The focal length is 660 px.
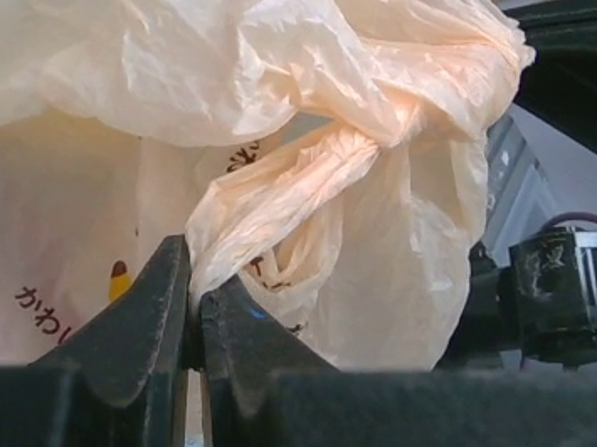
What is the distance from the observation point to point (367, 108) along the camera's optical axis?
15.7 centimetres

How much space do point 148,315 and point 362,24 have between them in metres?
0.12

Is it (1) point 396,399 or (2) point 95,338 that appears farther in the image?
(2) point 95,338

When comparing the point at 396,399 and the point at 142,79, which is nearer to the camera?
the point at 396,399

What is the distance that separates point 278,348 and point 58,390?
0.05 meters

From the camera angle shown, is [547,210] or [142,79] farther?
[547,210]

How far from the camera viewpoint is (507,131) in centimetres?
74.6

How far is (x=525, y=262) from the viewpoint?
0.48 metres

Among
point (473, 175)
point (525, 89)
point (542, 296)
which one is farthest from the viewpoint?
point (542, 296)

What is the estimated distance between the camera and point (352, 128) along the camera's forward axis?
159 millimetres

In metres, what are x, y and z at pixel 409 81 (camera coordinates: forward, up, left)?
(0.168, 0.036, -0.027)

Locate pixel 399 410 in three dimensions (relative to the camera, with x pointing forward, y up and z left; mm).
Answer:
(34, -9, -5)

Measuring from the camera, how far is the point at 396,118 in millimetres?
162

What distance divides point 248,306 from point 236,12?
3.24 inches

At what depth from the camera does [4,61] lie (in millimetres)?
185

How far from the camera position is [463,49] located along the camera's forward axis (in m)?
0.19

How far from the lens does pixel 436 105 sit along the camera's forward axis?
0.567 ft

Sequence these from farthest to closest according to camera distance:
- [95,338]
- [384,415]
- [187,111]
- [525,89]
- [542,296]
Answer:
[542,296] > [525,89] > [187,111] > [95,338] > [384,415]

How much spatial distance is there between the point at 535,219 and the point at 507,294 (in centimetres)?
26.1

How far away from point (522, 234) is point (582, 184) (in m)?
0.12

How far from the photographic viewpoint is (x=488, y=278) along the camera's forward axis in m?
0.52

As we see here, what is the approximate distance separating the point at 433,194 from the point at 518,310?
30.1 centimetres

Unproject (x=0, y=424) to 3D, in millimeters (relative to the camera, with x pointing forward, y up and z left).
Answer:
(36, -11, 17)
